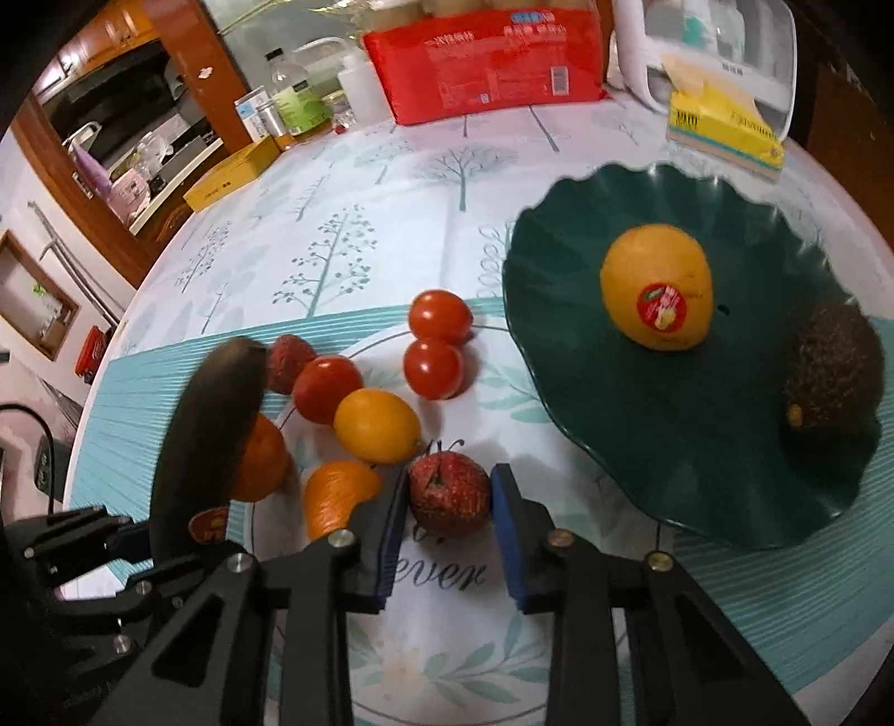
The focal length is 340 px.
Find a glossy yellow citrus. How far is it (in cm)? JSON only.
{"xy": [377, 426], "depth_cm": 12.8}
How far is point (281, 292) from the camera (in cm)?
22.9
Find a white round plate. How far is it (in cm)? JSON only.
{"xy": [447, 659], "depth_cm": 10.3}
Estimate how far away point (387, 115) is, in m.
0.39
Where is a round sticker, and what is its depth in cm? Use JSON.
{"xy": [657, 287], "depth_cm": 10.5}
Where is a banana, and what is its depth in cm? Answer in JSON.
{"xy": [210, 436], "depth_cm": 8.8}
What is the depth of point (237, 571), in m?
0.06
